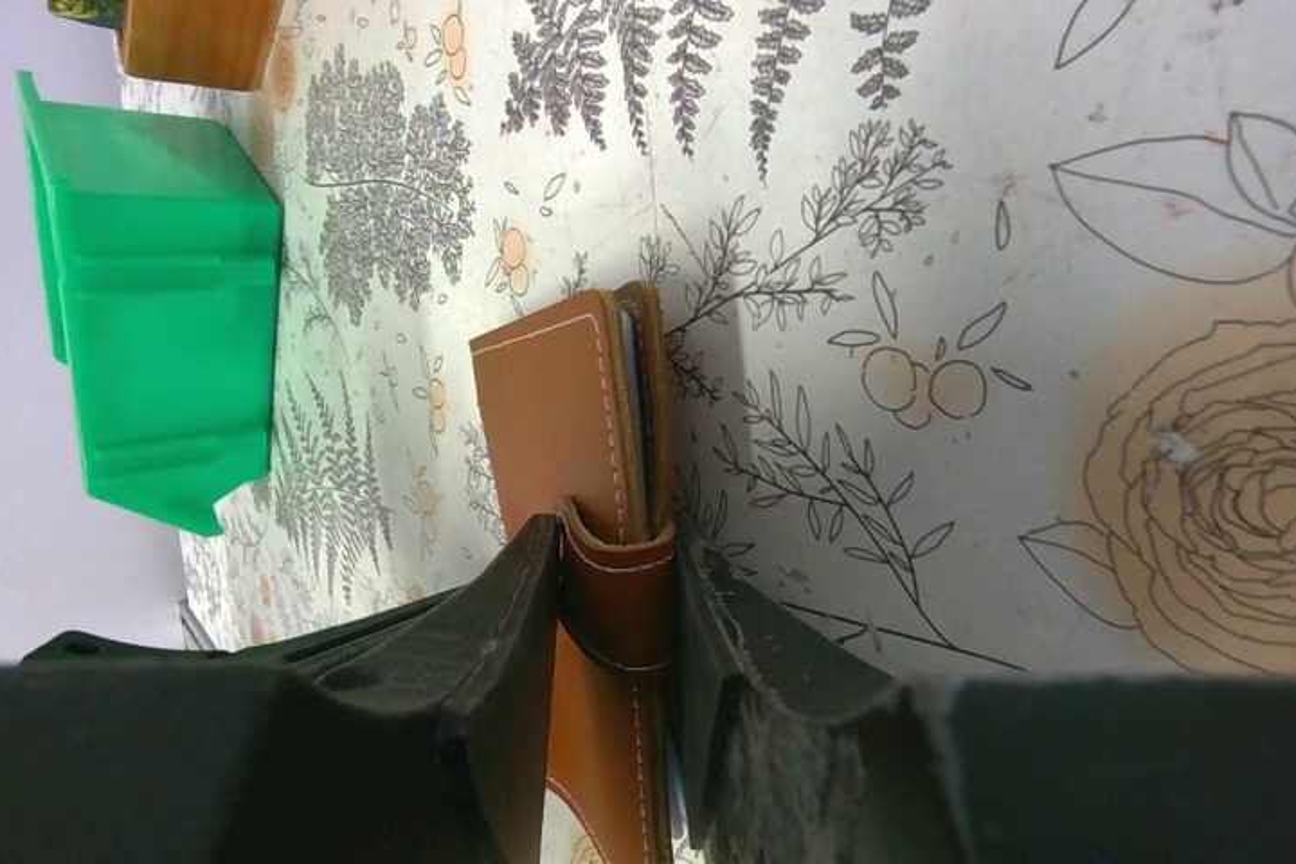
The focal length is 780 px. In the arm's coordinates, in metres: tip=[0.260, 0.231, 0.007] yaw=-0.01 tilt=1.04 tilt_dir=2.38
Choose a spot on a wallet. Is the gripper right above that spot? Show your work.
Wallet: pixel (573, 378)
Spot straight below the gripper: (617, 536)
Offset right in the image ≈ -0.002 m
Offset up in the image ≈ 0.032 m
Image right, in the arm's axes = (cos(yaw), sin(yaw)) = (cos(-0.01), sin(-0.01)) = (1.000, -0.010)
Image up, in the arm's axes = (-sin(yaw), cos(yaw)) = (0.010, 1.000)
Move = offset right · image right + offset up · image up = -0.002 · (1.000, -0.010) + 0.032 · (0.010, 1.000) = (-0.002, 0.032) m
Target = tip + move = (0.260, 0.231) + (-0.002, 0.032) = (0.258, 0.263) m
Length of the move = √((-0.002)² + 0.032²) = 0.032 m
Lined up (within 0.02 m)? 0.032 ≥ 0.02, so no
